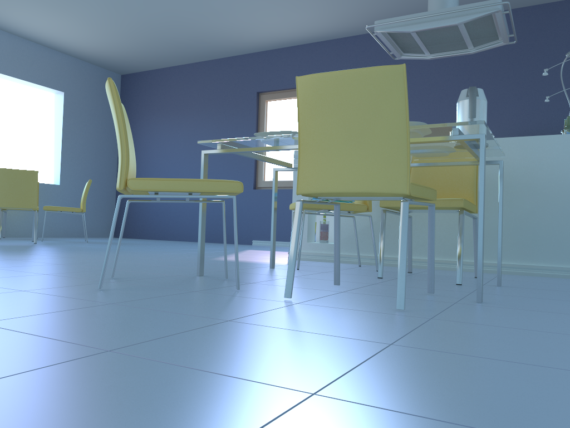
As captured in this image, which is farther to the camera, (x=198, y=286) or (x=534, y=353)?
(x=198, y=286)

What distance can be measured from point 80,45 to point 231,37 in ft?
6.77

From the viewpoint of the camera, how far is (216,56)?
261 inches

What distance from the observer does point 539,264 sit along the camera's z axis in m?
2.79

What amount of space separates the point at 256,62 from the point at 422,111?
2310 mm

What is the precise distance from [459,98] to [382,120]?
75 cm

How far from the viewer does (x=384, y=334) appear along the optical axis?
1.07 metres

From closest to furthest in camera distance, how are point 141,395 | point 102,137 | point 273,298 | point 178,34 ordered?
1. point 141,395
2. point 273,298
3. point 178,34
4. point 102,137

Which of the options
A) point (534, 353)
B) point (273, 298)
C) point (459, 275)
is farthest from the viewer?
point (459, 275)

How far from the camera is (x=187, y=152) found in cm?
689

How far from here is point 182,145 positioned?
695cm

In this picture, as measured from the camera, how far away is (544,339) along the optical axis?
1.07m

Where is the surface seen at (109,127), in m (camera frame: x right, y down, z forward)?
(-2.64, -1.30, 7.41)

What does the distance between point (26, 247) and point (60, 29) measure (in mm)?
3169

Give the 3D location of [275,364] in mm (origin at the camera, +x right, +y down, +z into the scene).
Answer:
(-15, 243, 799)

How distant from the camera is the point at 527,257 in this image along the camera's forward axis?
2.82m

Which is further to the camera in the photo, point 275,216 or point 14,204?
point 14,204

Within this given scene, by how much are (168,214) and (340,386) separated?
21.5 feet

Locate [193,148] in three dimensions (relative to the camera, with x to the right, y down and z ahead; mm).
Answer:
(-1270, -907, 6847)

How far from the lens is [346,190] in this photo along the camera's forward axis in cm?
149

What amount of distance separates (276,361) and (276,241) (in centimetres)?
532

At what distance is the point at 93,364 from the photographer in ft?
2.51

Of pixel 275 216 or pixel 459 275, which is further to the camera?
pixel 275 216
